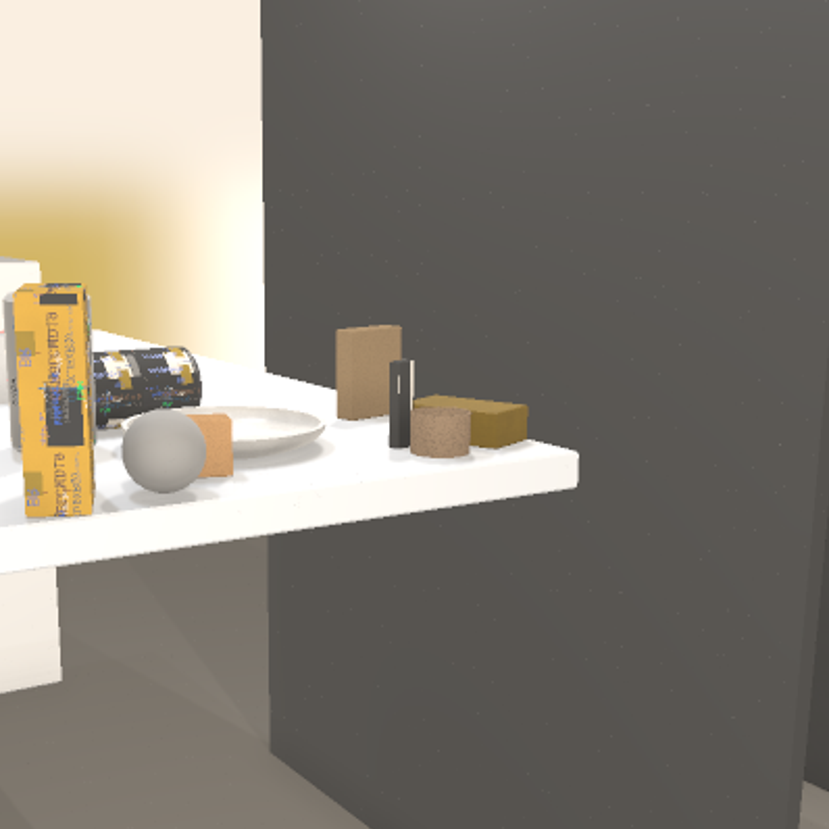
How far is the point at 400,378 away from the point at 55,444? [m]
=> 0.31 meters.
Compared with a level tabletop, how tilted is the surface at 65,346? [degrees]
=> 90 deg.
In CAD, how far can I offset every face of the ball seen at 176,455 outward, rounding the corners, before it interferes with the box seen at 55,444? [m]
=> 0.02 meters.
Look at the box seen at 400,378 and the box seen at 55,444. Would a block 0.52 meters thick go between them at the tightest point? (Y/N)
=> N.
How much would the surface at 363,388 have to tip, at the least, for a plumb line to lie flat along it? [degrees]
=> 0 deg.
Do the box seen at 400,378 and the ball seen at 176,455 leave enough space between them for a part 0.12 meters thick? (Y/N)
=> Y.
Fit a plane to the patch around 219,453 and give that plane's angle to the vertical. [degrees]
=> 0 deg.
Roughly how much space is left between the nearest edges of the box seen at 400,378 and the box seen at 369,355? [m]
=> 0.12 meters.
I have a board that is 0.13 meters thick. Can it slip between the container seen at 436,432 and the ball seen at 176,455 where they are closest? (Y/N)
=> Y.
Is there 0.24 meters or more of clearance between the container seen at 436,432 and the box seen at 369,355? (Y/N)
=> N.
